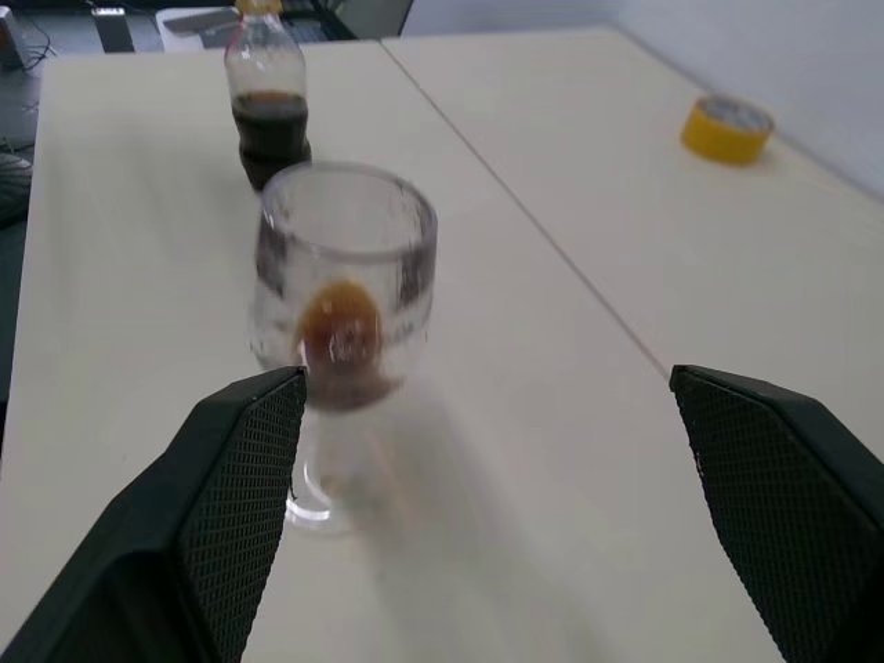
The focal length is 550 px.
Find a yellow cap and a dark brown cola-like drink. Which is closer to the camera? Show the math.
Yellow cap: pixel (725, 130), depth ~ 55.0 cm
Dark brown cola-like drink: pixel (271, 116), depth ~ 39.8 cm
Compare the depths: 39.8 < 55.0
Closer: dark brown cola-like drink
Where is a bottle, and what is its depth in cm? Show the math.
Position in the image: (265, 65)
Opposite edges: (231, 98), (304, 86)
Apparent size = sqrt((304 - 231)**2 + (98 - 86)**2) = 74 px
Real size ~ 5.3 cm
Depth = focal length * real size / apparent size = 550 * 5.3 / 74 = 39.4 cm
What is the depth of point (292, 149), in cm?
41.6
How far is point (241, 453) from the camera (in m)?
0.071
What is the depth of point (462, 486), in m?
0.294
